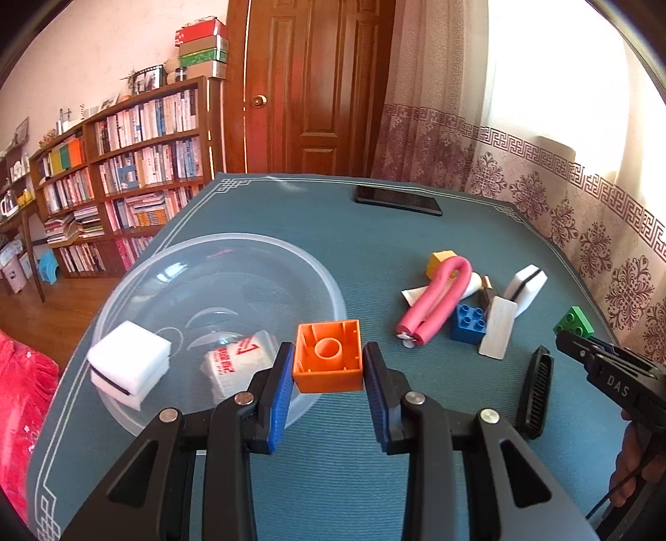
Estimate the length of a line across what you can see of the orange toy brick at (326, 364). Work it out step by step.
Real size ≈ 3.3 cm
Edge pixels: (323, 322), (328, 392)
Size in the image = √((328 − 323)² + (392 − 322)²) = 70 px
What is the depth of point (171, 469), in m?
0.04
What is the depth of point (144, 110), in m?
0.80
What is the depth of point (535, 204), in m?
0.48
